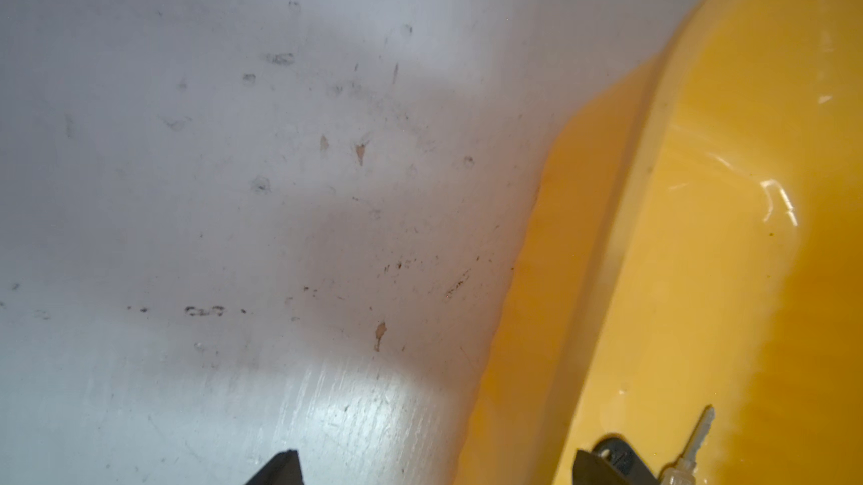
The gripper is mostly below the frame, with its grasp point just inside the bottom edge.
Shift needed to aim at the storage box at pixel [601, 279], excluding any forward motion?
right 3.6 centimetres / up 5.7 centimetres
